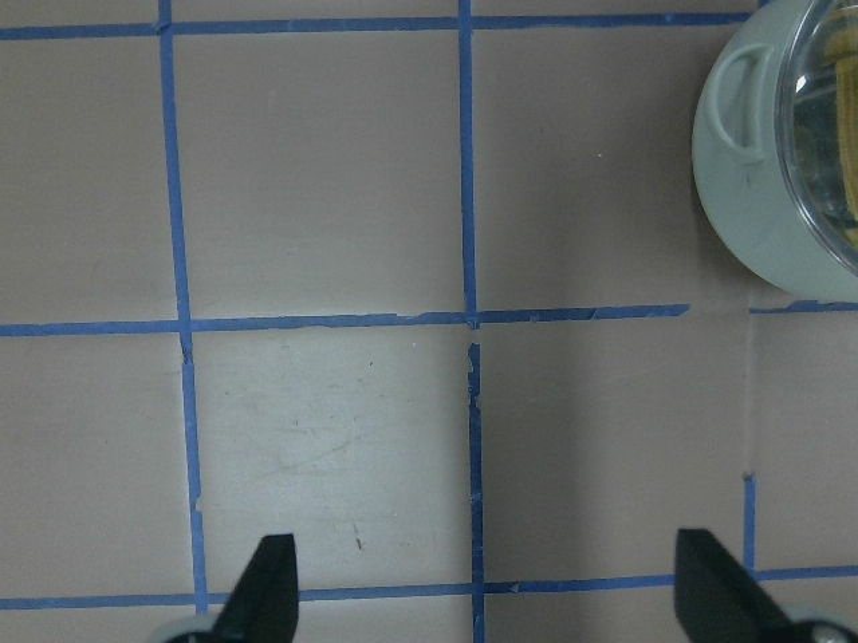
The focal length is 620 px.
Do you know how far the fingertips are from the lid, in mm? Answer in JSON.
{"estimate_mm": 366}

